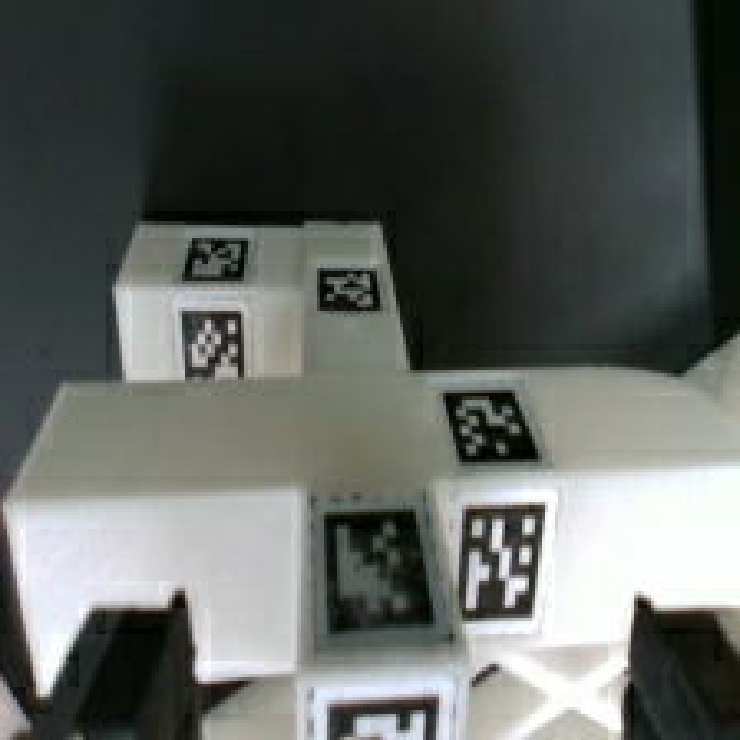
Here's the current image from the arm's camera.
Between the point at x=100, y=345 and the point at x=176, y=447, the one that lies farther from the camera is the point at x=100, y=345.
Judging by eye, the point at x=490, y=490 is 119 mm from the camera.
The distance between the camera and the point at x=219, y=216 comes out to 198 mm.
Of the point at x=318, y=513 and the point at x=147, y=285, the more distant from the viewpoint is the point at x=147, y=285.
Looking through the camera, the point at x=262, y=120 is about 191 mm away.
Taking depth into account, the point at x=318, y=513 and the point at x=176, y=447 are 37 mm apart.
